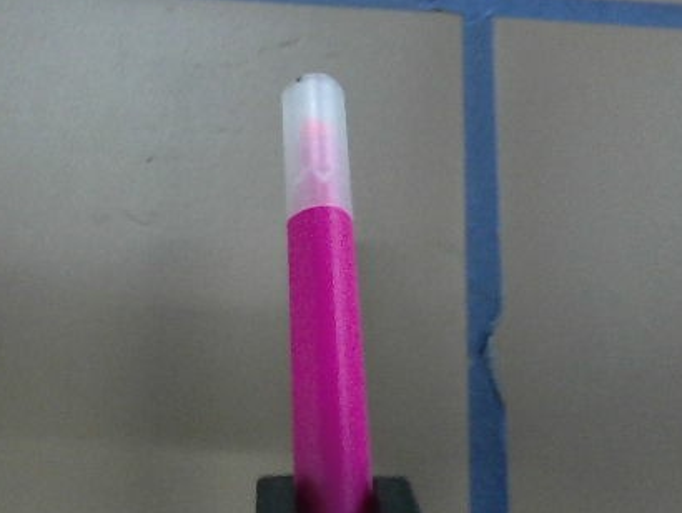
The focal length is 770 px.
Which is nearest the camera out of the surface at (463, 280) and the surface at (370, 460)?
the surface at (370, 460)

What's the depth of the surface at (469, 200) in this frame?
9 in

Are the camera and the surface at (230, 244) separated by more than 10 in? Write 1 for yes and 0 for no.
0

Is the surface at (145, 458) located more distant from the camera compared to the surface at (639, 117)? Write 1 for yes and 0 for no.
0

Tell me the distance from the viewpoint to the surface at (25, 194).
8 in

